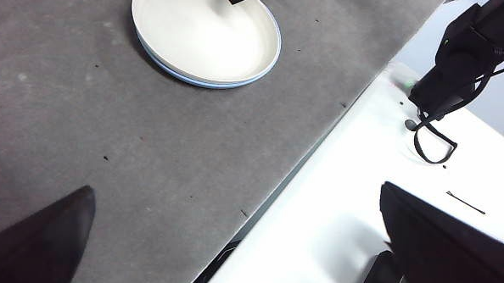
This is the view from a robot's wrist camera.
> Still short of the white plate @ (210, 40) after the jaws advance 20 cm straight ahead? Write 1 for yes and 0 for no.
1
> For this frame, decide whether the end effector is aligned with the white plate @ (210, 40) to within 3.4 cm. Write 1 for yes and 0 for no.
0
